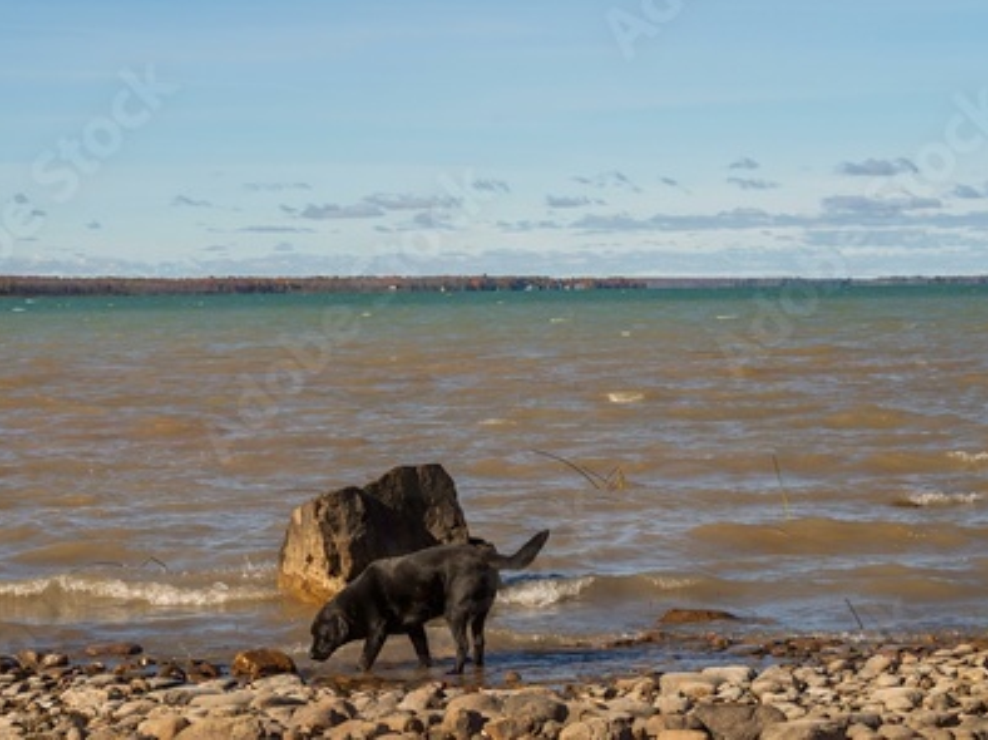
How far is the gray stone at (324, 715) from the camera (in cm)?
841.4
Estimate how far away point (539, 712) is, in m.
8.273
